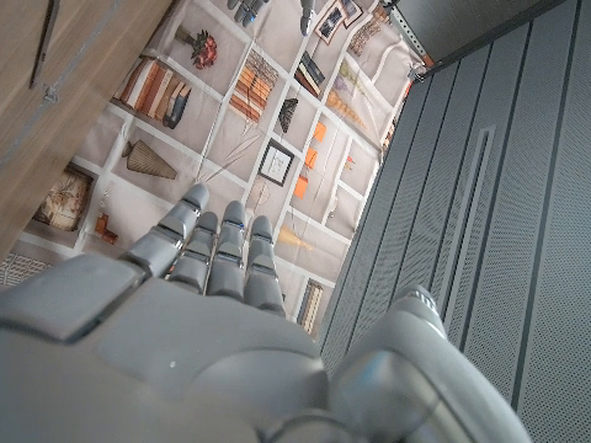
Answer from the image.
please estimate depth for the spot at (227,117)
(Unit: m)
Roughly 0.782 m from the viewpoint.
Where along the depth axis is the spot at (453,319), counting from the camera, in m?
The depth is 1.363 m.
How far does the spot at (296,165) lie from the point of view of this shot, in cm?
91.0 cm.
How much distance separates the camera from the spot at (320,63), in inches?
Around 37.8 in.
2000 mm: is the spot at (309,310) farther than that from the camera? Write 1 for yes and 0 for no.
0
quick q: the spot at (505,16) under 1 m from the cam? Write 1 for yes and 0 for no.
0
